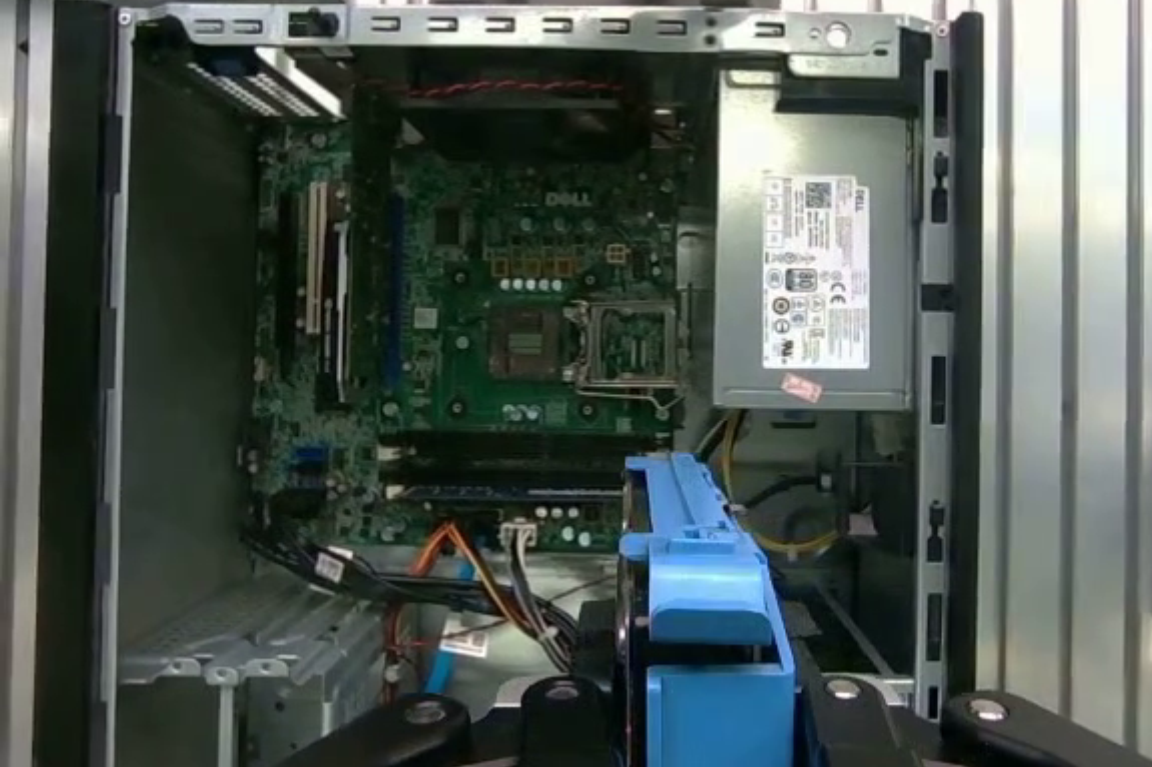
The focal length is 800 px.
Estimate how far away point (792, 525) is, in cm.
46.4
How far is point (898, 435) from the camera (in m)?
0.33
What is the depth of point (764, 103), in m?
0.32
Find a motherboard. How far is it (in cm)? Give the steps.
Location: (469, 323)
Edge pixels: (258, 326), (682, 344)
Apparent size = sqrt((682 - 258)**2 + (344 - 326)**2) = 424 px
Physical size ~ 24.4 cm
Distance from the camera = focal length * physical size / apparent size = 800 * 24.4 / 424 = 46.0 cm
